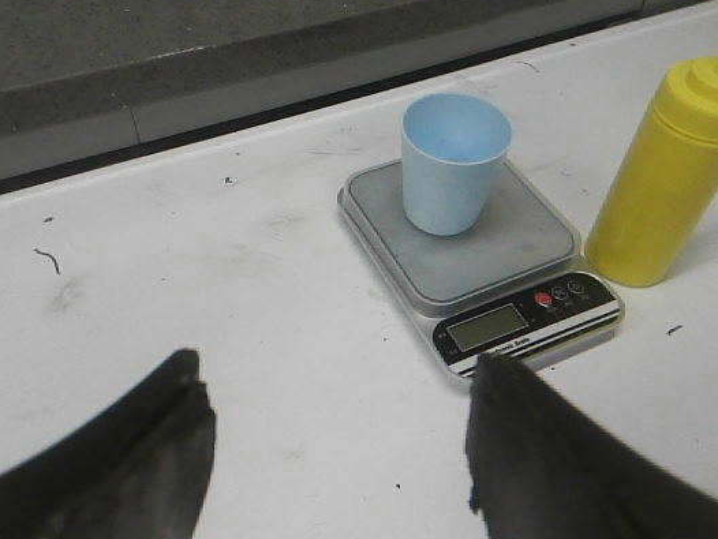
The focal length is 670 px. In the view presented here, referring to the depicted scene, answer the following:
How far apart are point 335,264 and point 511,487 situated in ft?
1.386

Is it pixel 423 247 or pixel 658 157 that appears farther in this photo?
pixel 423 247

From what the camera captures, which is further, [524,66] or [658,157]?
[524,66]

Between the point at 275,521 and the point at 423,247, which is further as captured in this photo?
the point at 423,247

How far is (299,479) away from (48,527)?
35.8cm

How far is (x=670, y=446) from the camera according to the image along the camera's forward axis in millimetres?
434

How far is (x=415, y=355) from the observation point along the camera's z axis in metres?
0.469

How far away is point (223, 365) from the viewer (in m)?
0.458

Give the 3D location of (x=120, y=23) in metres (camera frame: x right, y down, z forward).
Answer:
(-0.200, -0.206, 0.556)

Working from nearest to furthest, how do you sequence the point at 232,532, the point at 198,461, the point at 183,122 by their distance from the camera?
the point at 198,461 < the point at 232,532 < the point at 183,122

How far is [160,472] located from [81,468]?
1.6cm

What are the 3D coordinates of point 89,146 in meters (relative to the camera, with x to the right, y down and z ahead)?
(-0.230, -0.105, 0.567)

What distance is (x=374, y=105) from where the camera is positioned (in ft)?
2.158

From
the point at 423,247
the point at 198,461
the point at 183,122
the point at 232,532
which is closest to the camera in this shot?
the point at 198,461

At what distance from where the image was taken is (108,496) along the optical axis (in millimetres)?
77

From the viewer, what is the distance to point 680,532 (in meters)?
0.069

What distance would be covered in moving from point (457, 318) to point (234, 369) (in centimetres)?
15.7

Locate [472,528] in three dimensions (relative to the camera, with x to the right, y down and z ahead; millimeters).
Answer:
(66, 149, 396)

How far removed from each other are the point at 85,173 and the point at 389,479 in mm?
367

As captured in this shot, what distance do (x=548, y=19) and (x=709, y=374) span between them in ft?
1.386

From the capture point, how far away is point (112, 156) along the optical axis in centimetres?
58.5

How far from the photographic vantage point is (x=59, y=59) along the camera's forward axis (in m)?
0.520

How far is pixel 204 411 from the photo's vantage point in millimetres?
111
